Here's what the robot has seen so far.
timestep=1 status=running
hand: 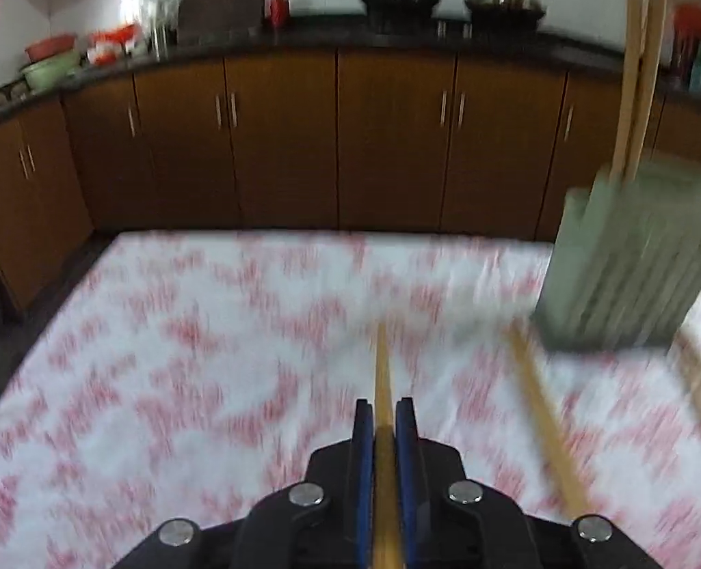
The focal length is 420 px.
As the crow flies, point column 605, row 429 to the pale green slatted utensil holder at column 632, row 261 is 0.11 metres.
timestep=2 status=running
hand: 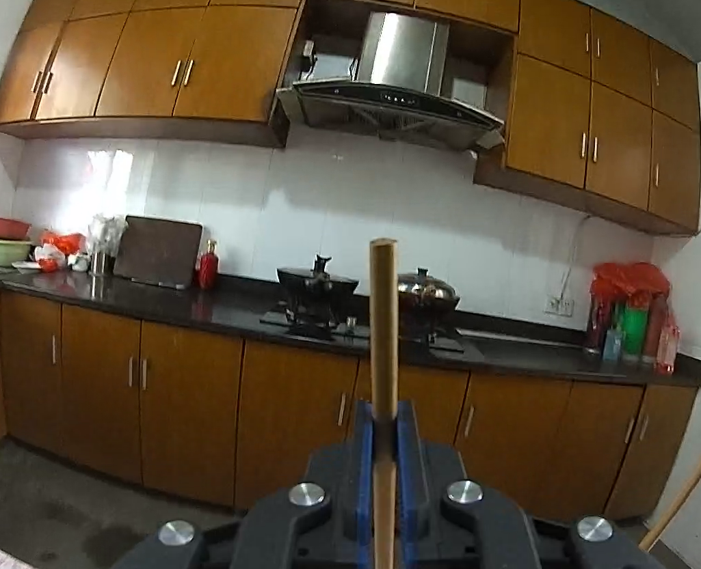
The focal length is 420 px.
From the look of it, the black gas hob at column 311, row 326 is 1.45 metres from the camera.
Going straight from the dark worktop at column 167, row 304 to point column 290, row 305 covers 0.48 metres.
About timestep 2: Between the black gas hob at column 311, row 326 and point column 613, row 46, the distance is 1.85 metres.
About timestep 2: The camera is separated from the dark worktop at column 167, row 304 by 1.45 metres.
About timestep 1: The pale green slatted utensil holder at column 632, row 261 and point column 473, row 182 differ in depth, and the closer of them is the pale green slatted utensil holder at column 632, row 261.
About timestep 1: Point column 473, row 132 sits 1.30 metres from the camera.
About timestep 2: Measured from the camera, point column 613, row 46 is 1.45 metres away.
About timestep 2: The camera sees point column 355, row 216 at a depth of 1.87 metres.
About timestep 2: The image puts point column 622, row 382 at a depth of 1.35 metres.
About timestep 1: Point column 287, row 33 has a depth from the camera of 1.40 metres.
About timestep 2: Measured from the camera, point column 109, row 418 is 1.33 metres away.
